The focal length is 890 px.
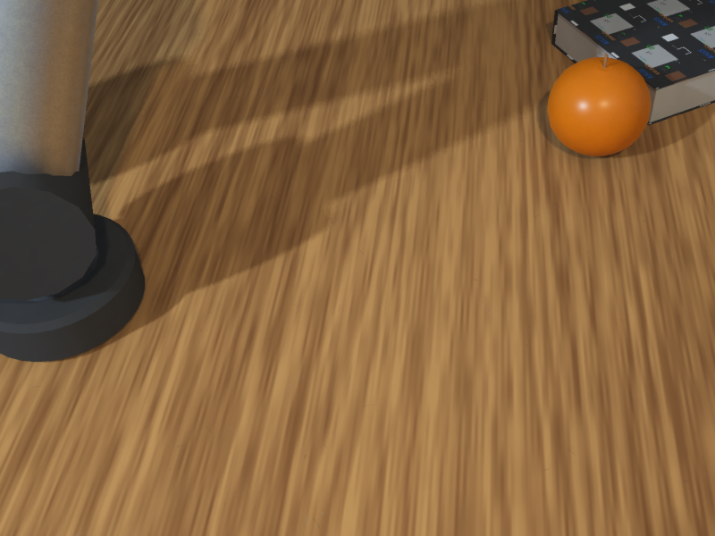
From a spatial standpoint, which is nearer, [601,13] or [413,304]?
[413,304]

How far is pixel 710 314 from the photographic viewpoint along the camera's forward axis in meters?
0.55

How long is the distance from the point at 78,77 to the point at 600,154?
37.1cm

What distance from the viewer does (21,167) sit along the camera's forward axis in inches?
18.93

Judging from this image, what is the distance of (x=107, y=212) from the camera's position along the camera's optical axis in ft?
2.16

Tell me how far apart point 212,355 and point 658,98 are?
15.31 inches

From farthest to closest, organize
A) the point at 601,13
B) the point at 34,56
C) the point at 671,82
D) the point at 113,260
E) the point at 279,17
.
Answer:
the point at 279,17 > the point at 601,13 > the point at 671,82 > the point at 113,260 > the point at 34,56

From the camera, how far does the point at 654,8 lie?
2.454 ft

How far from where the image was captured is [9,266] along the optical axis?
0.51m

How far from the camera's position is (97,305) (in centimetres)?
54.5

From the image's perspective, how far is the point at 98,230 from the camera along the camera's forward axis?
1.937 feet

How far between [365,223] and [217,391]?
170 mm

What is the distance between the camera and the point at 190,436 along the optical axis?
512 mm

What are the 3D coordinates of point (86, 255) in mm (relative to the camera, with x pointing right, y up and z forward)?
(-158, 7, 517)

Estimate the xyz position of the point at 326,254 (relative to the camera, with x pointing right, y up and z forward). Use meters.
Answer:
(-0.021, 0.010, 0.611)

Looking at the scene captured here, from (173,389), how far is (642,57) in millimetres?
442

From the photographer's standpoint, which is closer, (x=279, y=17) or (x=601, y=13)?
(x=601, y=13)

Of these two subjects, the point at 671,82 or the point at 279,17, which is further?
the point at 279,17

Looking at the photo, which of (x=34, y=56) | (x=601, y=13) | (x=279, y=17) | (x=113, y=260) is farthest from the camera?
(x=279, y=17)

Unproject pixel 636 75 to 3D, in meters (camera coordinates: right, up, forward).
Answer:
(0.199, 0.137, 0.631)

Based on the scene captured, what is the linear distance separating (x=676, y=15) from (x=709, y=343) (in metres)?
0.33

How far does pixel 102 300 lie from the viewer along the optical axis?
1.795 ft

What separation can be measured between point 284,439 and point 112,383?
0.12 meters
